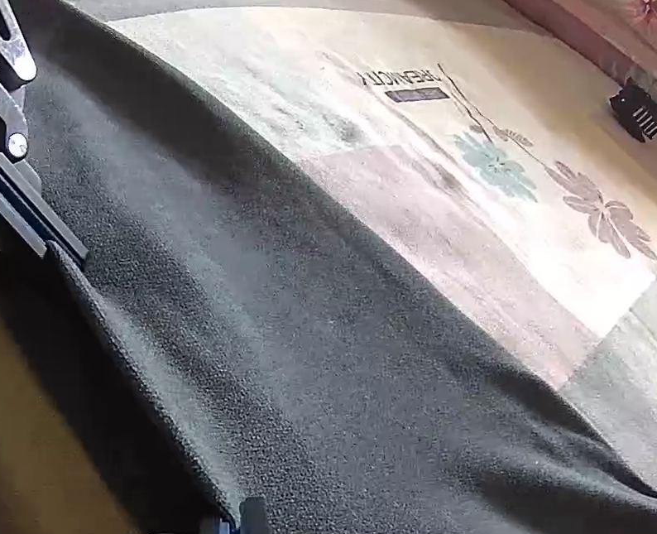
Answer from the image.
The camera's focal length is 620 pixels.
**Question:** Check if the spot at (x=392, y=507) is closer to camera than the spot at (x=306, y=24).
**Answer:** Yes.

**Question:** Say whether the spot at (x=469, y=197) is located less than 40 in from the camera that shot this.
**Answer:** Yes.

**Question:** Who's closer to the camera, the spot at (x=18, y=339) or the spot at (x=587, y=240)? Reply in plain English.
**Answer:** The spot at (x=18, y=339) is in front.

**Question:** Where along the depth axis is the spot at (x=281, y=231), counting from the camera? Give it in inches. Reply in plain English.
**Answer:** Maybe 10.2 in.

